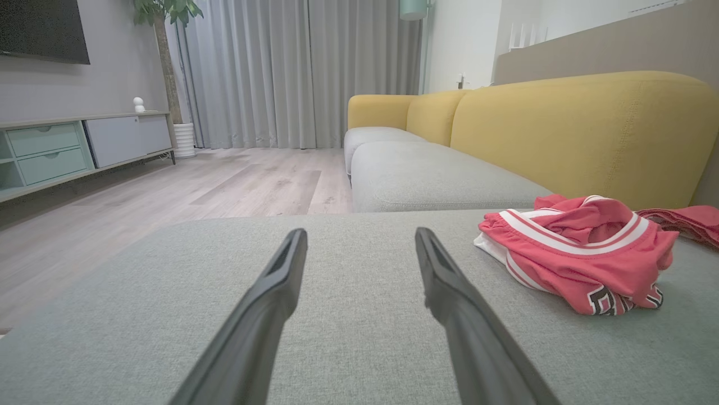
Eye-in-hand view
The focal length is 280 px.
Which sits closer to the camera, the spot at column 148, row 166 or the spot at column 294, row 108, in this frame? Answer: spot at column 148, row 166
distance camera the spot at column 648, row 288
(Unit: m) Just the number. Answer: 0.234
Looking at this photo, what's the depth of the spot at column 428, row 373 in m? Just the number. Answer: 0.210
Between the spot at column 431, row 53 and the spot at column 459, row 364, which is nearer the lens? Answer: spot at column 459, row 364
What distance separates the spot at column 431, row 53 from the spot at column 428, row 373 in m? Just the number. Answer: 3.456
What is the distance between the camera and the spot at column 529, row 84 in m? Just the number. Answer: 1.054
